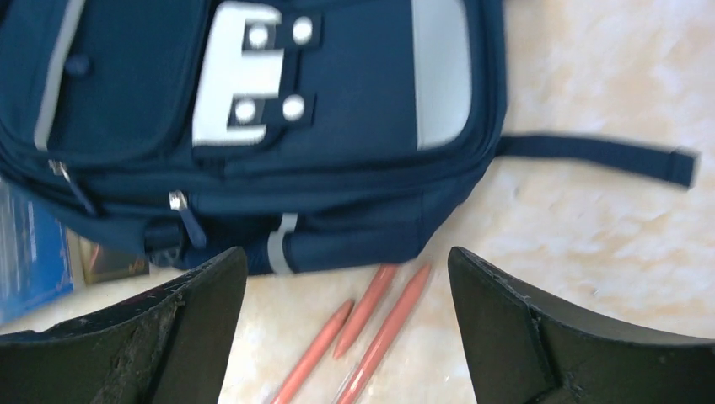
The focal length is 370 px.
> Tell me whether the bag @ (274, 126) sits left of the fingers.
yes
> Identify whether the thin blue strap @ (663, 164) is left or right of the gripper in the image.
right
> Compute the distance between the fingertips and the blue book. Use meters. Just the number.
0.346
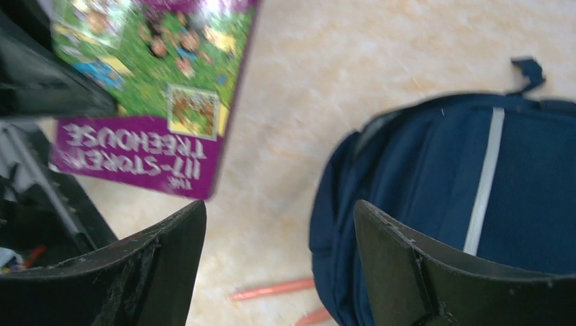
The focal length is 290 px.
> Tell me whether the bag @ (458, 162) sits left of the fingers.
no
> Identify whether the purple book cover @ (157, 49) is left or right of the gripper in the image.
left
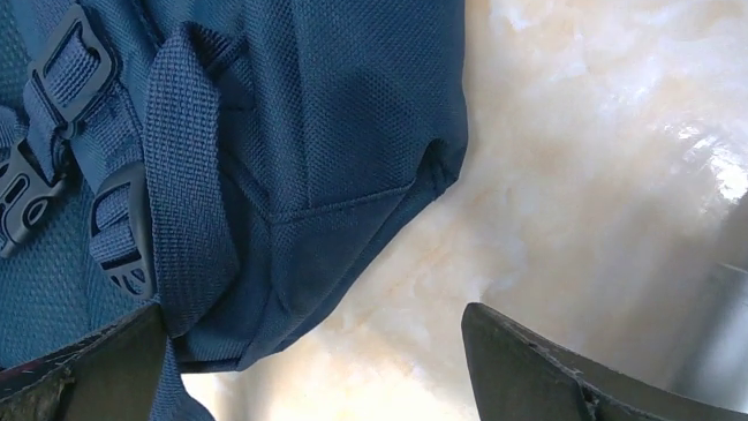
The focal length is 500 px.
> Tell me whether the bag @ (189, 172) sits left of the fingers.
yes
